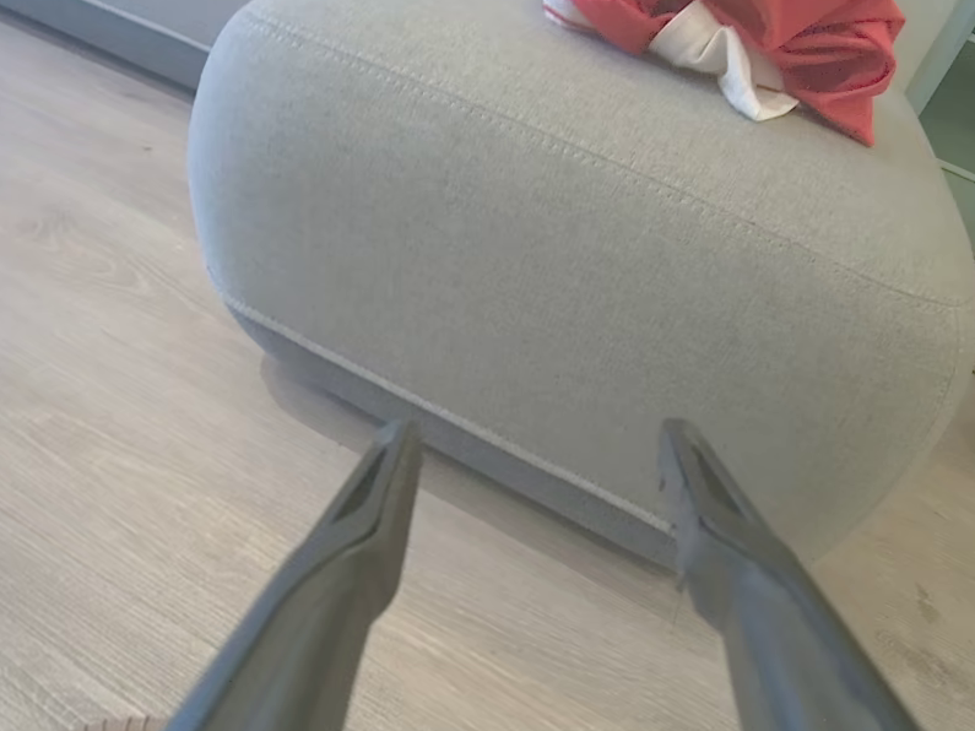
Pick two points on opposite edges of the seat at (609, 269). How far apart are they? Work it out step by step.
Real size ≈ 54.9 cm
Edge pixels: (190, 123), (962, 392)
Size in the image = √((962 − 190)² + (392 − 123)²) = 818 px
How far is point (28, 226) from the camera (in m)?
0.675
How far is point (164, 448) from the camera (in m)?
0.518
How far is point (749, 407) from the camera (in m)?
0.365
